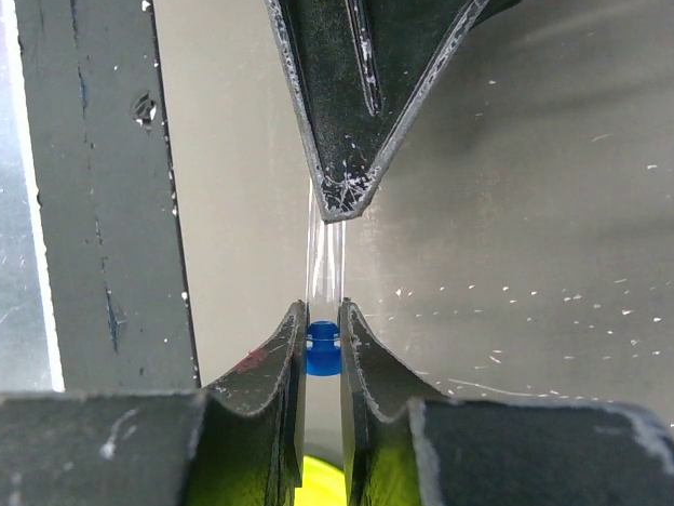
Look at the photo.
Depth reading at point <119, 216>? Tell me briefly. It's 11.0in away.
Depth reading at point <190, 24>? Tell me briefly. It's 10.2in away.
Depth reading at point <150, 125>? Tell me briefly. It's 10.6in away.
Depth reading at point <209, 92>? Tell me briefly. It's 10.1in away.
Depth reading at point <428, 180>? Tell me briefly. It's 8.4in away.
